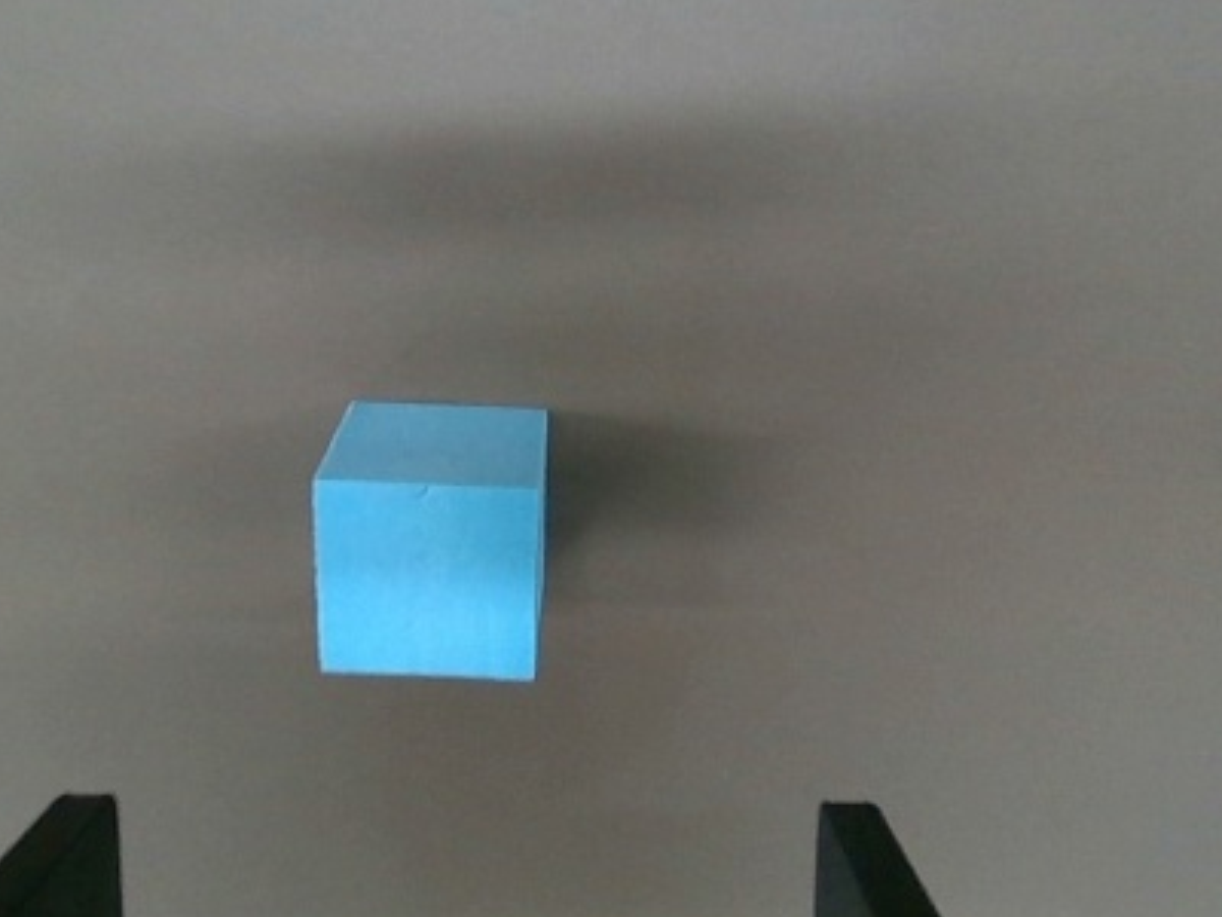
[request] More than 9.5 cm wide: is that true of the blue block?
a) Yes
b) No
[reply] b
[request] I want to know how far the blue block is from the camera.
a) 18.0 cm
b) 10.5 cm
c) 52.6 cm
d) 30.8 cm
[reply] d
